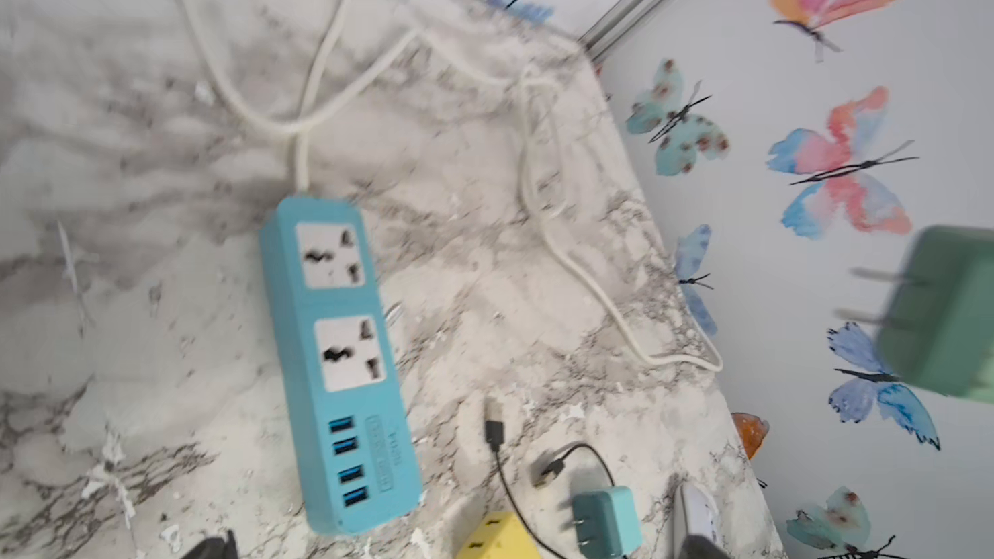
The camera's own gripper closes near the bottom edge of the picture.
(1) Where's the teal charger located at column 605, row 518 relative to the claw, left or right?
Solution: Right
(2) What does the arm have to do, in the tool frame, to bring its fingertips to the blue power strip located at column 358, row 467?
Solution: Left: 4.3 cm / down: 8.0 cm / forward: 9.9 cm
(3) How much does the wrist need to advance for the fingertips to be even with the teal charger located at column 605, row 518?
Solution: 15.7 cm
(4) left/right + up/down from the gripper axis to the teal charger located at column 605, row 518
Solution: Right: 11.1 cm / down: 18.6 cm
